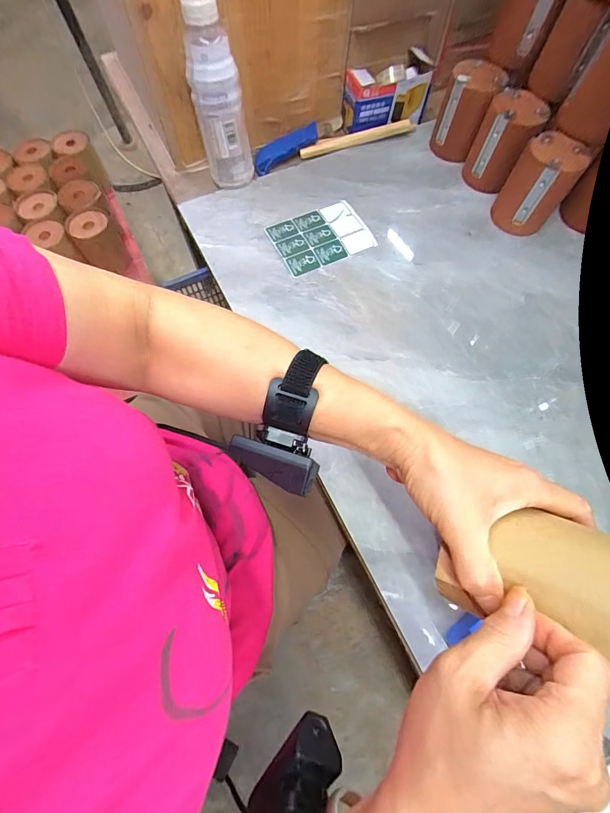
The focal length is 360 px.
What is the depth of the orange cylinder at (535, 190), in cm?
51.0
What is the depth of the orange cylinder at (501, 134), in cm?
54.1
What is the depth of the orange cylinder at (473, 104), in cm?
57.1
